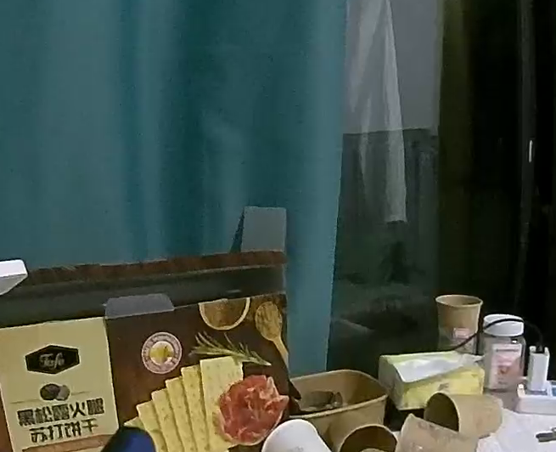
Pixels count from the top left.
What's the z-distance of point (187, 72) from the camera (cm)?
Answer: 61.7 centimetres.
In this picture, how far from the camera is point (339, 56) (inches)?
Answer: 24.6 inches.
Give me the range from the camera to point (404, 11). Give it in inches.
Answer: 59.8 inches.
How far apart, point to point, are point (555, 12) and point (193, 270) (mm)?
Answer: 1228 millimetres.
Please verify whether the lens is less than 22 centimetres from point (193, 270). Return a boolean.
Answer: False
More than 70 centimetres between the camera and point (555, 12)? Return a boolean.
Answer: True
